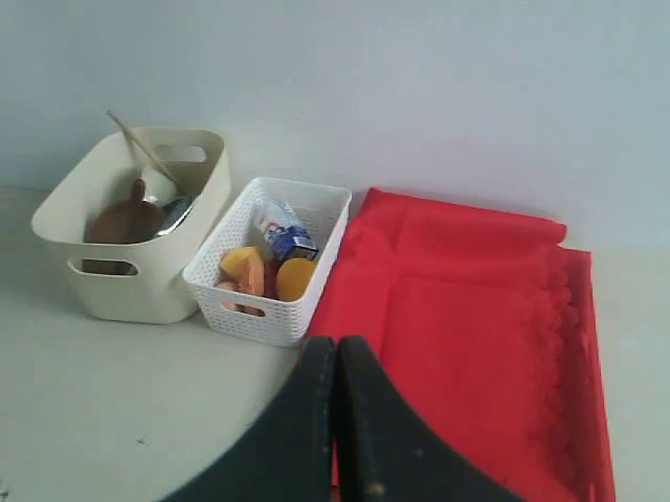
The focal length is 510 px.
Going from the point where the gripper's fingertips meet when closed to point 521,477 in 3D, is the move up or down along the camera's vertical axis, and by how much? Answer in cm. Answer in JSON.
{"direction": "down", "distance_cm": 19.0}

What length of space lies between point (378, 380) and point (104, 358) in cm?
59.9

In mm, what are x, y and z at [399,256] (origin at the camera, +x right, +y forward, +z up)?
(88, 683, -35)

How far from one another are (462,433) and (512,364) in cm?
10.7

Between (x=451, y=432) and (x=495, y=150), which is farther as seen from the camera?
(x=495, y=150)

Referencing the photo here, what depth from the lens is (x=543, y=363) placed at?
0.567 metres

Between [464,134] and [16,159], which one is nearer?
[464,134]

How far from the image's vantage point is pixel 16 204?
850 millimetres

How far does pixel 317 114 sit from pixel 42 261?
446mm

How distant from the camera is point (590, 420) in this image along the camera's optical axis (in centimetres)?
49.7

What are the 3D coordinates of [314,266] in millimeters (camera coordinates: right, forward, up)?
(-23, 629, -44)

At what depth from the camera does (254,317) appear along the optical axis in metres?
0.579

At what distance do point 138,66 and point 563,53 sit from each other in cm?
51.6

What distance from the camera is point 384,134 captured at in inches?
26.18

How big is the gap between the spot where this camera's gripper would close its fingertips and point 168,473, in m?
0.461

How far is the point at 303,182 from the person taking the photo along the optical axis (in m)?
0.712

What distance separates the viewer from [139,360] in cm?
60.6

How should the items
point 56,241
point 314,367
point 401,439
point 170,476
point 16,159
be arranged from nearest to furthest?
point 401,439 < point 314,367 < point 170,476 < point 56,241 < point 16,159

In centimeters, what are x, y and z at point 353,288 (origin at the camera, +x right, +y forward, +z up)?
(2.5, 63.4, -7.1)

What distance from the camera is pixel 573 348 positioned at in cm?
57.1

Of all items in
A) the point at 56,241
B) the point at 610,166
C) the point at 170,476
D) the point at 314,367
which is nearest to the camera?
the point at 314,367

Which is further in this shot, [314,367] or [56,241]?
[56,241]

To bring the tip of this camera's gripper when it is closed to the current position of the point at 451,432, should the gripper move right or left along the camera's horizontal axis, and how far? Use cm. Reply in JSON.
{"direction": "right", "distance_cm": 11.4}

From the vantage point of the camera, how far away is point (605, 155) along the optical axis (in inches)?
24.30

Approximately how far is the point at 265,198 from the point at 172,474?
1.221ft

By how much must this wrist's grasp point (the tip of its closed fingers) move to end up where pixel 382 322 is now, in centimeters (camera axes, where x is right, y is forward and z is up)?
(5.7, 49.2, -7.6)

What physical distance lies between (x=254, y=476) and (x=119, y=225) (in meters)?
0.622
